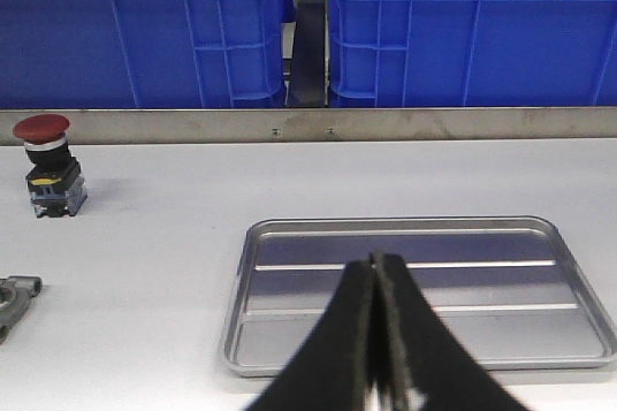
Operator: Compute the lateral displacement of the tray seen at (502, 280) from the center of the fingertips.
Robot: right: 4 inches
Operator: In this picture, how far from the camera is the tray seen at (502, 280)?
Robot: 16 inches
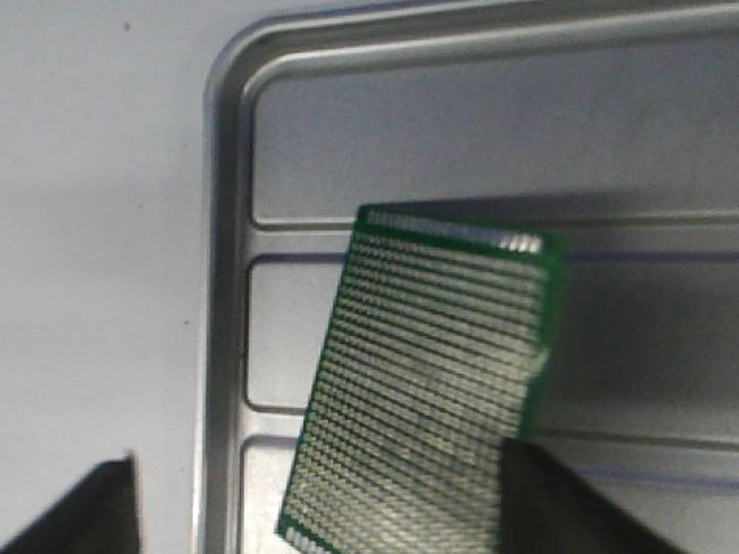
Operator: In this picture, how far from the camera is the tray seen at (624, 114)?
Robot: 6 inches
